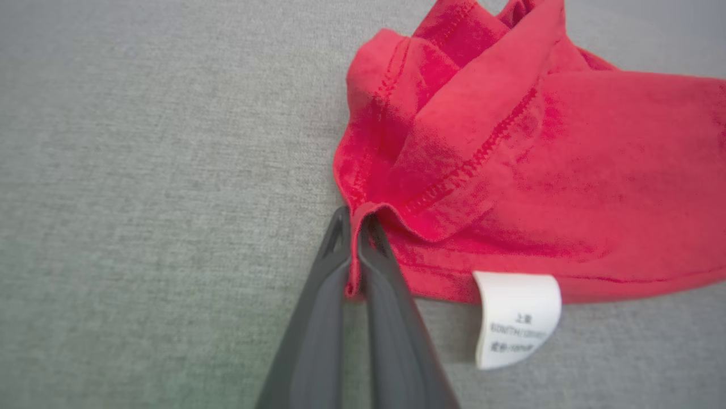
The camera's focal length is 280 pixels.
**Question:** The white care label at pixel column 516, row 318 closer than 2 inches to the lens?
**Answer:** No.

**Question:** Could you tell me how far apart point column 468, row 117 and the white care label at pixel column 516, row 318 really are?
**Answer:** Roughly 2.6 inches.

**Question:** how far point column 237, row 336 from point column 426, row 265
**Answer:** That's roughly 2.6 inches.

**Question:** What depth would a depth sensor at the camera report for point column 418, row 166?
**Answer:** Its depth is about 3.7 inches.

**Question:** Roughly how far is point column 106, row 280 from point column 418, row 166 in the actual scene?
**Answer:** I get 4.3 inches.

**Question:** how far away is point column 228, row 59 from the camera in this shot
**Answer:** Looks like 5.7 inches.

